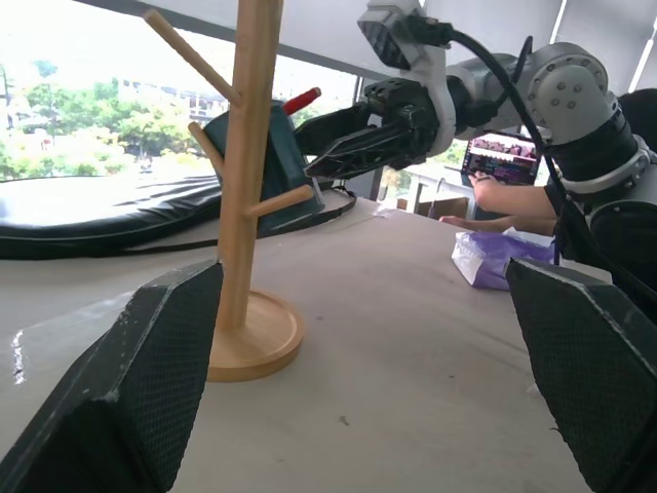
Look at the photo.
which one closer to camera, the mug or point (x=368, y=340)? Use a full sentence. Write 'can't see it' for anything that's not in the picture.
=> The nearer to the camera, of the mug and point (x=368, y=340), is the mug.
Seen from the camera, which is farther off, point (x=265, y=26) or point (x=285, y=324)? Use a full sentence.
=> Between point (x=265, y=26) and point (x=285, y=324), the one lying at greater depth is point (x=285, y=324).
